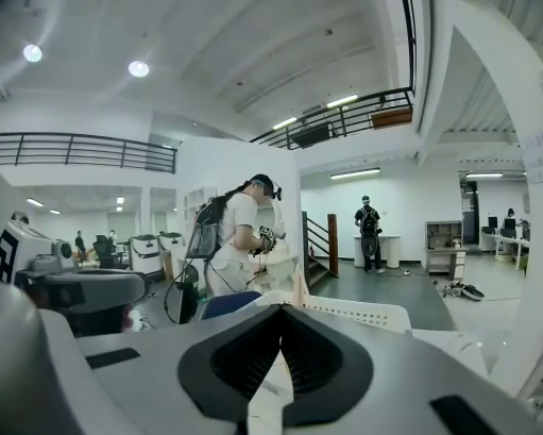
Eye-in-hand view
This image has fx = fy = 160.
the point at 162,162 to the point at 389,137 depth separation: 1.8 m
the point at 276,94 depth value: 5.1 m
est. distance the point at 276,94 to the point at 283,118: 1.4 m
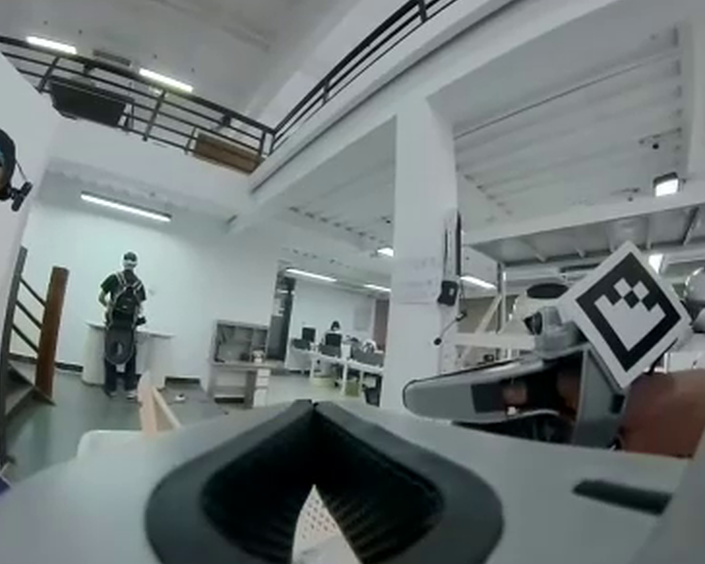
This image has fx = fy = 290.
the point at 214,196 to the point at 386,109 depth separation: 1.4 m
the point at 59,285 depth value: 2.0 m
est. distance the point at 386,109 to the point at 336,18: 2.6 m
